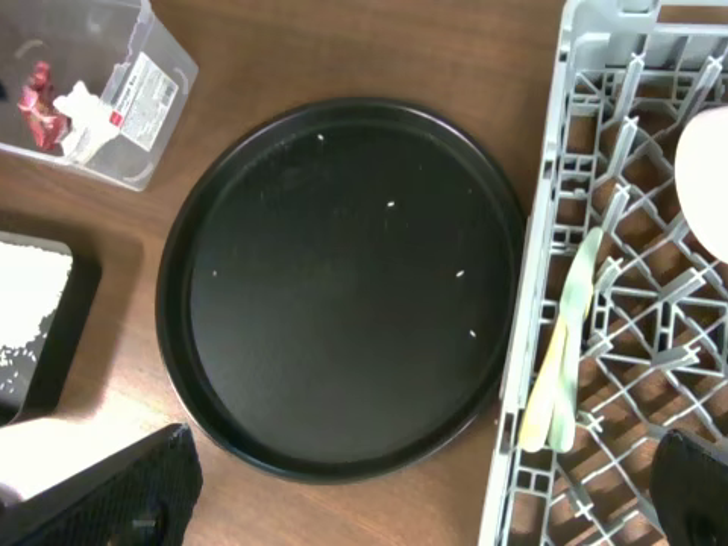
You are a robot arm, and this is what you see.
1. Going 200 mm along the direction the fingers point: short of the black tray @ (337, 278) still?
Yep
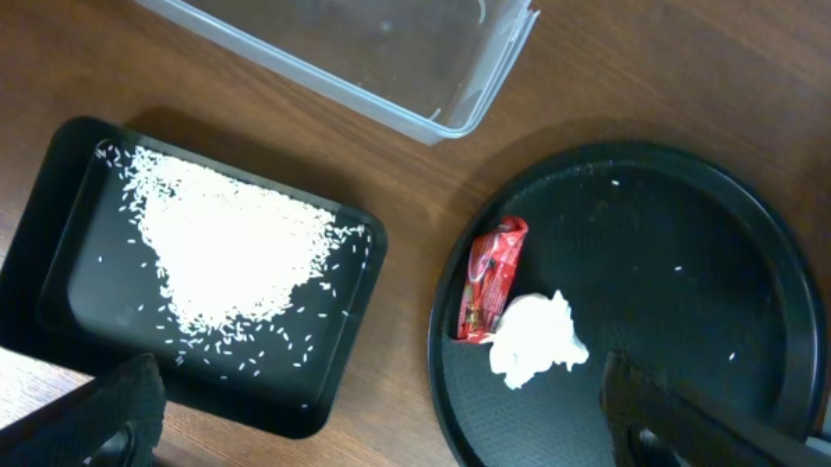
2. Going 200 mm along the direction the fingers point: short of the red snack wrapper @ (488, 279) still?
Yep
